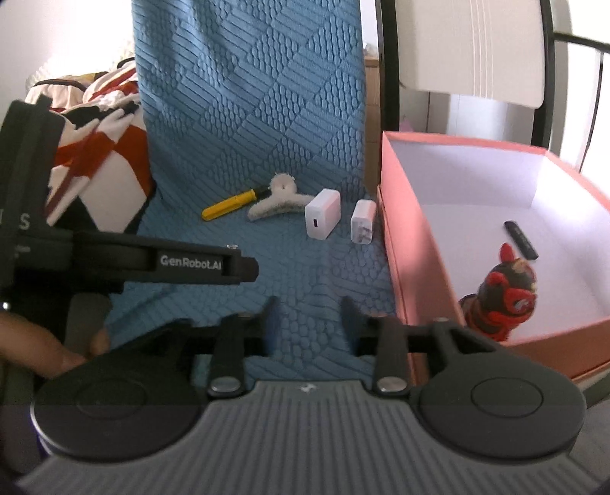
whats closer to the camera the red-and-black figurine at (501,293) or the larger white charger at (323,218)
Reply in plain English.
Answer:
The red-and-black figurine.
the surface at (148,343) vs the pink open box at (411,259), which is further away
Reply in plain English.
Answer:
the pink open box at (411,259)
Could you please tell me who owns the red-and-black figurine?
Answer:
I can't tell from the photo.
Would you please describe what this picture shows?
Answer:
A black gripper faces a blue quilted cloth holding a yellow-handled tool, a grey soft-looking object and two white chargers, beside a pink box with a red-and-black figurine and a small black object inside, while a hand holds another black device on the left.
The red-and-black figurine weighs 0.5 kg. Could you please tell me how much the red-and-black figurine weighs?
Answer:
0.5 kg
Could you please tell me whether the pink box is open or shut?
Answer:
It is open.
What depth does the camera see the yellow screwdriver at (230,204) at? Reply in plain English.
Answer:
17.4 in, roughly.
